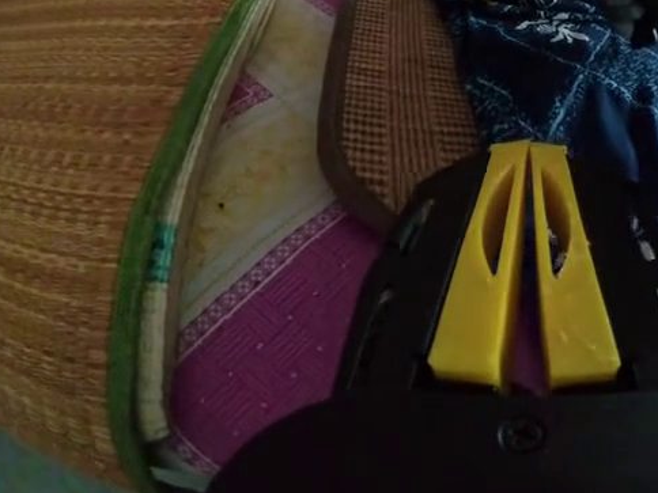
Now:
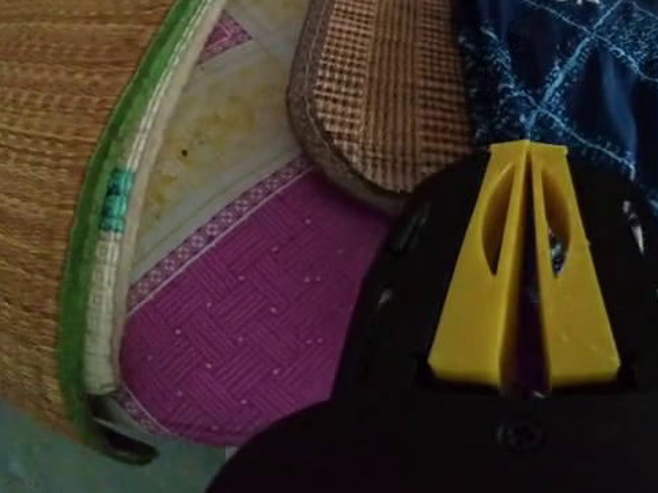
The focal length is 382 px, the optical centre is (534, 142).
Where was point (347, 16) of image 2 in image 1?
[361, 73]
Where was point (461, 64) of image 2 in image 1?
[471, 110]
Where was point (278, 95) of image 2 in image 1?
[305, 148]
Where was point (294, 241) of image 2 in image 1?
[336, 280]
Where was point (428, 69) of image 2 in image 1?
[442, 116]
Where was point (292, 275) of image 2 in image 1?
[338, 311]
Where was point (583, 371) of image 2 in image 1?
on the gripper
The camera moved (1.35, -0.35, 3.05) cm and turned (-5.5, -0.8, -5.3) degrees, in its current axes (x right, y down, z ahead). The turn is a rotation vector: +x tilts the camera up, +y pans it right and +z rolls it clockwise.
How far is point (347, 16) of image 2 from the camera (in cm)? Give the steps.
Same point in image 1: (361, 73)
Lens distortion: too large to triangulate
Depth ≈ 30.6 cm
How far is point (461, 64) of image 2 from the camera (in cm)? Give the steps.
Same point in image 1: (471, 110)
Lens distortion: small
Without the rotation = (471, 110) rotated by (5.5, 0.8, 5.3) degrees = (481, 67)
Disparity in x = 481 − 461 = 20 px
Pixels from centre = 481 − 534 = -53 px
Depth = (focal length × move right − pixels from centre × move ahead) / disparity = (382 × 1.35 − (-53) × 3.05) / 20 = (515.7 − (-161.65)) / 20 = 677.35 / 20 = 33.9 cm
